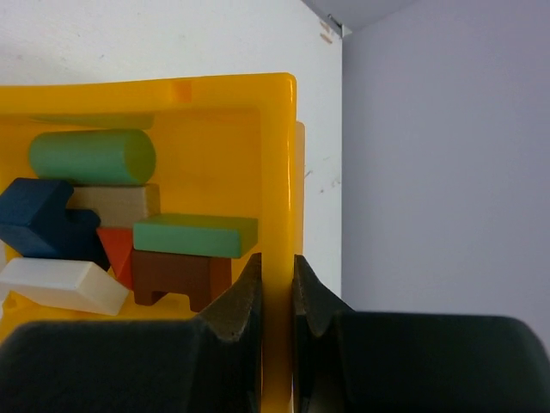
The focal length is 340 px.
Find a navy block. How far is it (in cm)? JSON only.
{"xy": [39, 219], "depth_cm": 13.3}
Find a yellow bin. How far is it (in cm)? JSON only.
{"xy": [279, 172], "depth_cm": 10.5}
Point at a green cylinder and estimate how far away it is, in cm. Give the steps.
Position in the image: (92, 157)
Edges: (92, 131), (92, 185)
Size in the image = 185 - 131 = 54 px
Physical size ~ 2.5 cm
Depth = focal length * physical size / size in the image = 340 * 2.5 / 54 = 15.7 cm
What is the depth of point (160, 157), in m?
0.166
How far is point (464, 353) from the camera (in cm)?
3.3
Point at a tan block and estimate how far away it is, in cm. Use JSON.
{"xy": [116, 204], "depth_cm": 15.8}
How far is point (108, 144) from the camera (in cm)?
14.6
